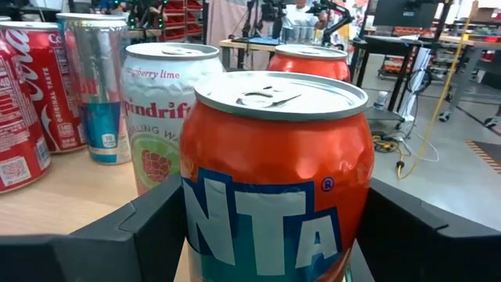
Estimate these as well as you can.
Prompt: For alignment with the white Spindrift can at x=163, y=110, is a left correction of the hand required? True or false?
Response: True.

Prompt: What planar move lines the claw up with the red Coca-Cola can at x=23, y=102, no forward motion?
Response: 18.6 centimeters left and 1.3 centimeters up should do it.

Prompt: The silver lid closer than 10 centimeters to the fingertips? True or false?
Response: True.

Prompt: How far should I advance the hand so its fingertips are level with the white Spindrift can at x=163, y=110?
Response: Looks like 3.9 centimeters.

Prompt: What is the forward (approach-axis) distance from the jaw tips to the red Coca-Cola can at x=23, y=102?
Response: Something like 9.7 centimeters.

